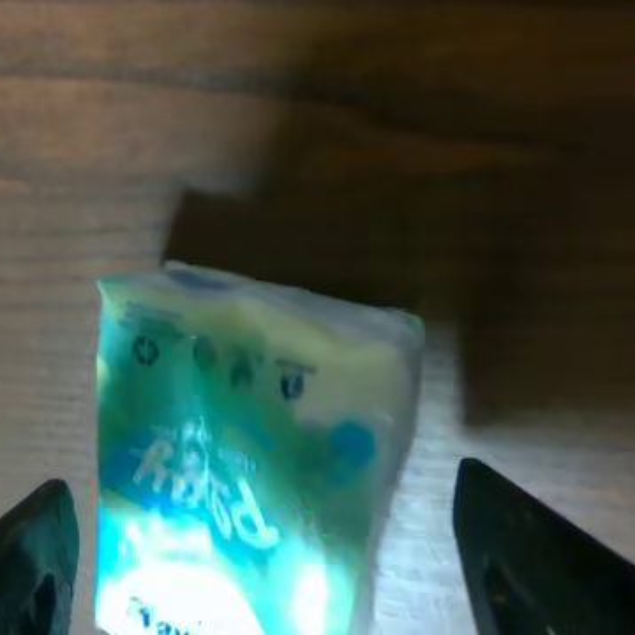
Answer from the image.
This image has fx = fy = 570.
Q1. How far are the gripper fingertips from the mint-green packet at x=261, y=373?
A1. roughly 29 mm

